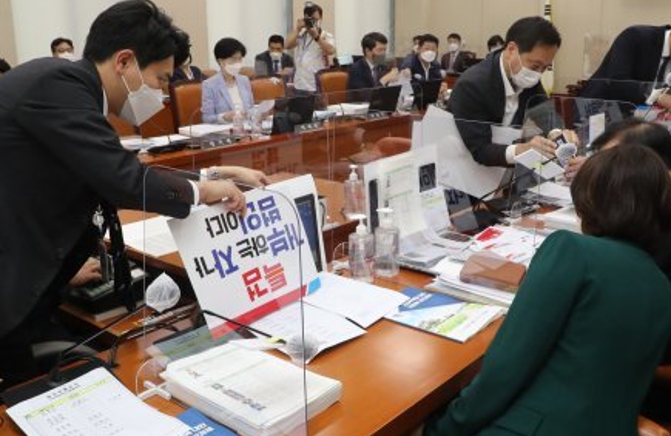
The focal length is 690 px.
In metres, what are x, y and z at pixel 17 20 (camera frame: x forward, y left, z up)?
(6.69, 2.98, 1.86)

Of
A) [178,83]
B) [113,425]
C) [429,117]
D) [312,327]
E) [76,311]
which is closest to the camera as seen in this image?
[113,425]

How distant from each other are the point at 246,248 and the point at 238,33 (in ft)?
24.4

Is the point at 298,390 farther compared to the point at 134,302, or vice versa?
the point at 134,302

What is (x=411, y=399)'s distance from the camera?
1.36 meters

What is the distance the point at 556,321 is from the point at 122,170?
956 millimetres

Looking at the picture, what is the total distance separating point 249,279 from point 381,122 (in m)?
1.18

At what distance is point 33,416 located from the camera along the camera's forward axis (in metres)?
1.30

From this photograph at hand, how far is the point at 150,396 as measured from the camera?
1387mm

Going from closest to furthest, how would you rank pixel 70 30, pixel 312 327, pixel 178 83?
1. pixel 312 327
2. pixel 178 83
3. pixel 70 30

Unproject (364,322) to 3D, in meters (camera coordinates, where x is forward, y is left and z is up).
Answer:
(1.69, -0.07, -0.26)

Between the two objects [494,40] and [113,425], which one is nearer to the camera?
[113,425]

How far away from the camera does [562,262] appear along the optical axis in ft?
3.89

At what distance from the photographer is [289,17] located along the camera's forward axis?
9.00m

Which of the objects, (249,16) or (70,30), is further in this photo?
(249,16)

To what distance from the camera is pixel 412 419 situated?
1.34 metres

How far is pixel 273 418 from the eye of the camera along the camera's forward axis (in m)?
1.23

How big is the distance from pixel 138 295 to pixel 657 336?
4.36 feet

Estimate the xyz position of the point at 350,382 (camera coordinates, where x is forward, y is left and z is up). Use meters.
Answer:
(1.43, -0.03, -0.34)

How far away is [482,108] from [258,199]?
1468 mm

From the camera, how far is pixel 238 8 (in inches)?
334

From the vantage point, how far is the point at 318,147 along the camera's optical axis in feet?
8.13

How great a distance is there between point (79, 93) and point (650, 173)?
1227 mm
